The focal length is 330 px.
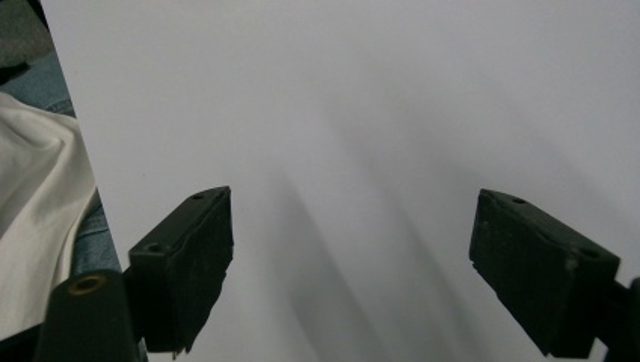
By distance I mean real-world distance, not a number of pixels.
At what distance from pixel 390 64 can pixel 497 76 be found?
1.80 inches

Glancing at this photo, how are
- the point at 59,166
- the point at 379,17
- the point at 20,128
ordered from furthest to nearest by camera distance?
the point at 20,128, the point at 59,166, the point at 379,17

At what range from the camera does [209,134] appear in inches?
5.89

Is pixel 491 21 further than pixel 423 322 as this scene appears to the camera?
Yes

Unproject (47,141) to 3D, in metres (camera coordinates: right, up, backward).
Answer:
(-0.230, 0.035, -0.275)

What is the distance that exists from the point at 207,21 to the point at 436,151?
135 mm

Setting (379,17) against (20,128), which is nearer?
(379,17)

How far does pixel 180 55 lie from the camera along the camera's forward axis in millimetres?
167

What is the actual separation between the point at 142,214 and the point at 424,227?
11.3cm

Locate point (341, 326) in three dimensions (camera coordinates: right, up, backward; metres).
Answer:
(0.008, -0.053, -0.119)

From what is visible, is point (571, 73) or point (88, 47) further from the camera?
point (88, 47)

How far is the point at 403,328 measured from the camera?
0.117m

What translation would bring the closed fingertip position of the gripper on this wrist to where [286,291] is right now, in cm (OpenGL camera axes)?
(-2.1, -3.4, -1.3)

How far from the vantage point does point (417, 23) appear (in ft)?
0.505

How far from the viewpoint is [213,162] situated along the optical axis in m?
0.145

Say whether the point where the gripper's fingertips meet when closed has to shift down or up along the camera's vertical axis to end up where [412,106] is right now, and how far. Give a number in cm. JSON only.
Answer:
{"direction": "up", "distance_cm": 4.1}

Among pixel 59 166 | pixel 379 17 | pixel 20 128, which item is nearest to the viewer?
pixel 379 17

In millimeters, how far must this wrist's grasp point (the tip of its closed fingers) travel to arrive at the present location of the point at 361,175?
25

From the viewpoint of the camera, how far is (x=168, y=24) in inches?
6.90

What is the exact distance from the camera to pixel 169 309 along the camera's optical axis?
0.064 metres

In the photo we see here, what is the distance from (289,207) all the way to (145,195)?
0.065 meters

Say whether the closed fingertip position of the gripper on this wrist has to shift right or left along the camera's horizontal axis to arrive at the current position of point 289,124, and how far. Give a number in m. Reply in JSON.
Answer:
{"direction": "left", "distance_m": 0.022}

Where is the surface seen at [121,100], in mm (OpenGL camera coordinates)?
(-98, 41, -162)

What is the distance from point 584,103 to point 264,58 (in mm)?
139

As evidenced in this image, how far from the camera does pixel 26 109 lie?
11.30 inches

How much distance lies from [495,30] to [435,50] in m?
0.029

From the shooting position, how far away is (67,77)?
0.172 m
